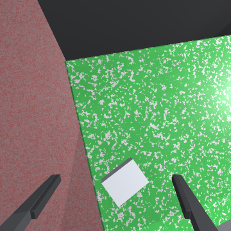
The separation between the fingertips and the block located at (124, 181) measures 10.6 centimetres.
